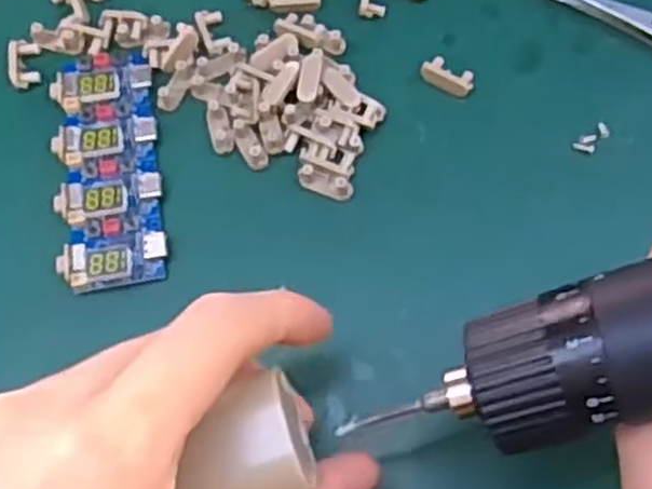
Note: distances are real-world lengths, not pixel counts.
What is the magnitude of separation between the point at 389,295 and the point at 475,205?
43 millimetres

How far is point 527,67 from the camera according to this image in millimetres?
301

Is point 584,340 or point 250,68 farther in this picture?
point 250,68

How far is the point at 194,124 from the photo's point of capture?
0.984 feet

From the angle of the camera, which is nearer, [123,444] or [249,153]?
[123,444]

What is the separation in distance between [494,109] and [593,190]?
0.150 ft

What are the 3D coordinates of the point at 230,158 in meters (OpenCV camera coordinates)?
(-0.033, -0.030, 0.296)

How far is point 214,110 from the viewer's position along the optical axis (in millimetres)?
299

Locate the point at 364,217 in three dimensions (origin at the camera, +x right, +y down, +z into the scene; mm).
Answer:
(13, -9, 290)

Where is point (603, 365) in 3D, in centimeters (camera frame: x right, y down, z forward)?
(6.0, 2.6, 18.0)

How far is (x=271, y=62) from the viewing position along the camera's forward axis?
0.987ft

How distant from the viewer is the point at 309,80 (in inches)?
11.60

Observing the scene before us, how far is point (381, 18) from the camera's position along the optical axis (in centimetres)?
31.2

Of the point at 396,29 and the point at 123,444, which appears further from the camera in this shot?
the point at 396,29

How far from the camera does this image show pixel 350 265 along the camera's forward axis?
0.945 ft

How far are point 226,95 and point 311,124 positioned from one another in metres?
0.03

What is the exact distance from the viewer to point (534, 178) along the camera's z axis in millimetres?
286

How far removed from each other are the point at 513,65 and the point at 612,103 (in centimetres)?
3.9

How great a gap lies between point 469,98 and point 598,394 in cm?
14.5

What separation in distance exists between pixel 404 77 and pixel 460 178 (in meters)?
0.04

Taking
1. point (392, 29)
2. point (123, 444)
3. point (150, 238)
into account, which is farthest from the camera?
point (392, 29)

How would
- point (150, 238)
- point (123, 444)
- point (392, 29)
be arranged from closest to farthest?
point (123, 444) < point (150, 238) < point (392, 29)

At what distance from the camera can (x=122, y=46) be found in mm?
312
